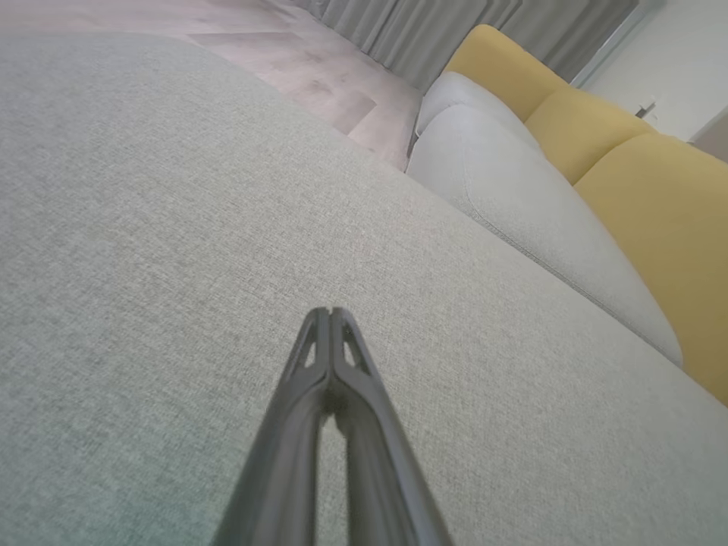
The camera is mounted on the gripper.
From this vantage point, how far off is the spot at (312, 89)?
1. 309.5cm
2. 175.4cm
2. 175.4cm

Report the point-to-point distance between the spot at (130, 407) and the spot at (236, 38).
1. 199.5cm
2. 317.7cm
1. 199.5cm

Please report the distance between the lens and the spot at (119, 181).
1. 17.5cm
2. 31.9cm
1. 17.5cm

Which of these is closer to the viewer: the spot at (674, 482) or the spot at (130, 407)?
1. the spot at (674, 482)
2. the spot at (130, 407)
2. the spot at (130, 407)

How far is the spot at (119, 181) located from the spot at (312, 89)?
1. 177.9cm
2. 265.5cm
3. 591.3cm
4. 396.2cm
1. 177.9cm

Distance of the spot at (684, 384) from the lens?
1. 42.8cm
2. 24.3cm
1. 42.8cm

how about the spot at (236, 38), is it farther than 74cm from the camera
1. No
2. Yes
2. Yes

